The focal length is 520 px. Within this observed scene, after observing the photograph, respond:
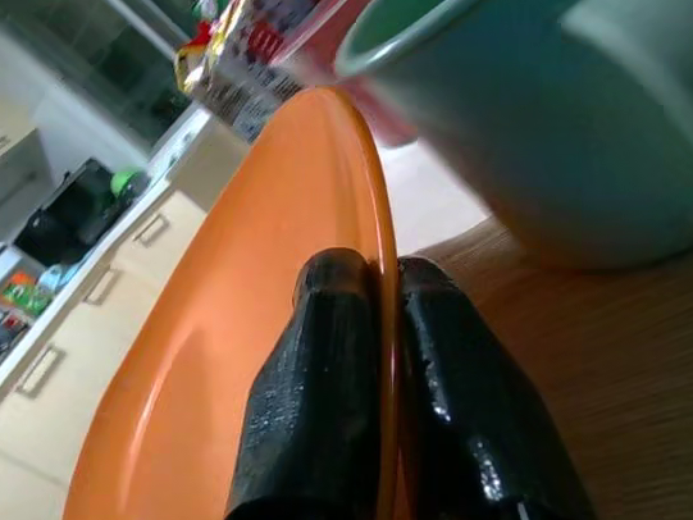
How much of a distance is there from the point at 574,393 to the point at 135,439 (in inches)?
8.25

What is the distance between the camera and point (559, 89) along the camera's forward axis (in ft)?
0.297

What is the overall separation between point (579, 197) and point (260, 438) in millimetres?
85

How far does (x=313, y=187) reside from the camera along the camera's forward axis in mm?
157

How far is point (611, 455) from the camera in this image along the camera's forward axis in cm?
10.3

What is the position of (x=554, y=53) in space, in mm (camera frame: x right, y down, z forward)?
(35, -35, 86)

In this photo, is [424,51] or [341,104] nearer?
[424,51]

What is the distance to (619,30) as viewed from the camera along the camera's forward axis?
0.074m

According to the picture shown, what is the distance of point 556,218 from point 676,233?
24 millimetres

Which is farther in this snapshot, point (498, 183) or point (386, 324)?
point (498, 183)

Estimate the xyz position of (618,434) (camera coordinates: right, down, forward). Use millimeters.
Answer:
(54, 35, 105)

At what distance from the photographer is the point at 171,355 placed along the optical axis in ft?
0.837

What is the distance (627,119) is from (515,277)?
0.070 m

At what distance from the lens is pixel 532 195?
116 mm

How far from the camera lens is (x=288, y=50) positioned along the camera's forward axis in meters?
0.267

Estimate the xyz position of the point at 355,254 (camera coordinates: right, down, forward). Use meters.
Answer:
(0.002, -0.001, 0.093)

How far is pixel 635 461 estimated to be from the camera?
0.099m

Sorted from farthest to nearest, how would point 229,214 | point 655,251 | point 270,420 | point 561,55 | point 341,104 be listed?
point 229,214 > point 341,104 > point 655,251 > point 561,55 > point 270,420

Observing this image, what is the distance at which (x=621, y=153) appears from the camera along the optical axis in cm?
9.7

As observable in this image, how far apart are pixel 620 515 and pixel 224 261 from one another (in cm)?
18.0

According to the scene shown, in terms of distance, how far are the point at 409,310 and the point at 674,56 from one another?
0.052 metres

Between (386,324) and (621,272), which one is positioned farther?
(621,272)

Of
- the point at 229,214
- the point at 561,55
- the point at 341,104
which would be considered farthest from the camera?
the point at 229,214
